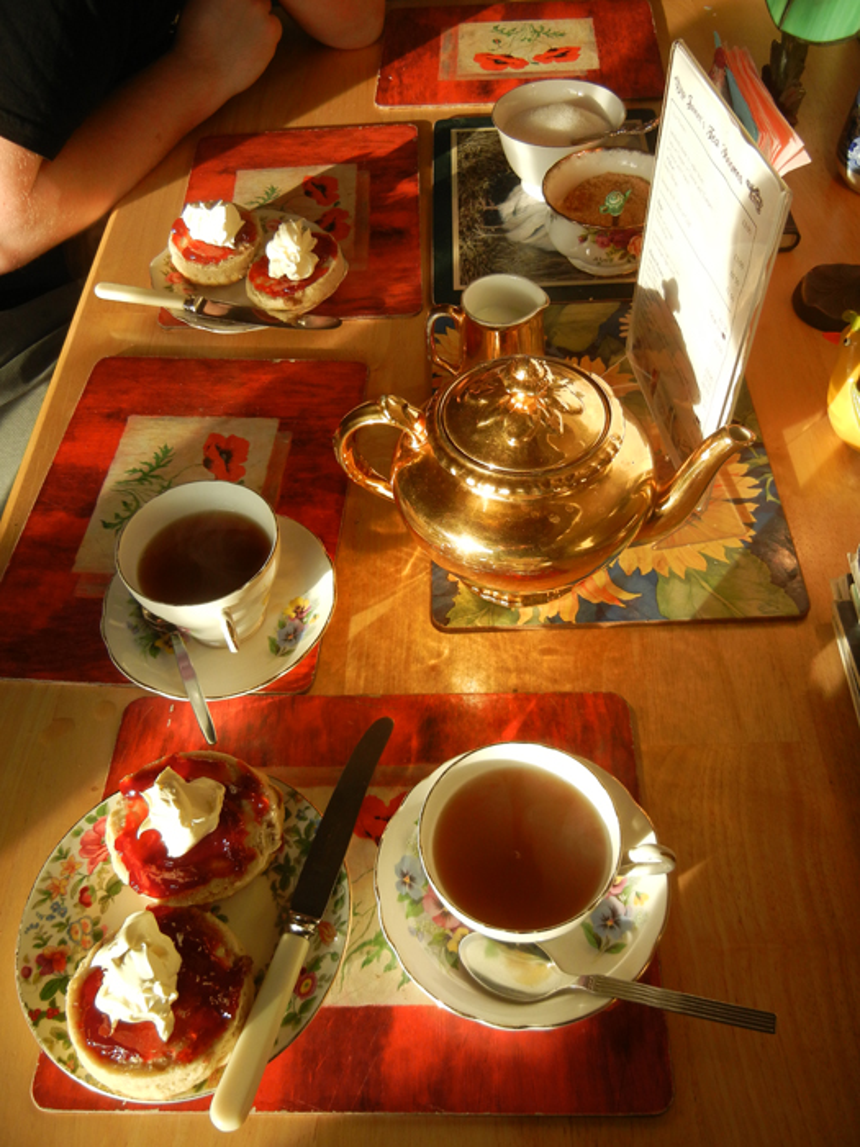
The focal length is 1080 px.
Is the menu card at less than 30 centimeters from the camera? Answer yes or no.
no

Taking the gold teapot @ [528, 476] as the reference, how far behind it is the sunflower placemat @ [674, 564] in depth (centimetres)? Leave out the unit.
11.6

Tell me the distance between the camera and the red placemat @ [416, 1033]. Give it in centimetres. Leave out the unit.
53.8

